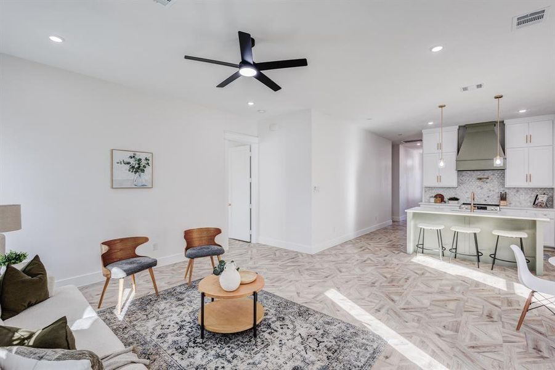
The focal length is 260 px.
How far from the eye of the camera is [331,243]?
577 cm

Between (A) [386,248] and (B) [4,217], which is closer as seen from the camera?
(B) [4,217]

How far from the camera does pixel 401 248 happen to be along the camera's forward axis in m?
5.69

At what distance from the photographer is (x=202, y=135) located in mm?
5000

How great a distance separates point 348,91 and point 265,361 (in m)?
3.85

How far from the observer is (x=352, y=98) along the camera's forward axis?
4.59 meters

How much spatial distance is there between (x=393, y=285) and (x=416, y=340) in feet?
4.42

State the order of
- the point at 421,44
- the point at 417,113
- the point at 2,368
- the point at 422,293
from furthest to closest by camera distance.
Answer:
the point at 417,113, the point at 422,293, the point at 421,44, the point at 2,368

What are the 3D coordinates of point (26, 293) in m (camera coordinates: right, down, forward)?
(-2.01, 0.87, 2.06)

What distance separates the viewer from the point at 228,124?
17.9ft

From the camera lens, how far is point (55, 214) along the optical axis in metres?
3.37

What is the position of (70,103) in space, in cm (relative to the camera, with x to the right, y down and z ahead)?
(-282, -110, 351)

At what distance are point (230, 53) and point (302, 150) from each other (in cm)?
268

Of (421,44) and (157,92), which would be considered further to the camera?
(157,92)

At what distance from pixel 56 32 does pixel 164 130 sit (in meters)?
1.99

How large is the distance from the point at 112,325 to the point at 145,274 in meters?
1.57

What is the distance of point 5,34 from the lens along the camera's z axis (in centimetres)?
263

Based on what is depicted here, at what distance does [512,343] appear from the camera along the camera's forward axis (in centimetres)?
233

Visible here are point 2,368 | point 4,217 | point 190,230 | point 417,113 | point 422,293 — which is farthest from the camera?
point 417,113

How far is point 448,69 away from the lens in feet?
11.1

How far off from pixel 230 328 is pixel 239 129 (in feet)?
14.0

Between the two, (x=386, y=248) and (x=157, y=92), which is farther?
(x=386, y=248)

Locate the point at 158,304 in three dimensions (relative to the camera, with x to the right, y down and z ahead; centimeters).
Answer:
(-141, 141, 304)
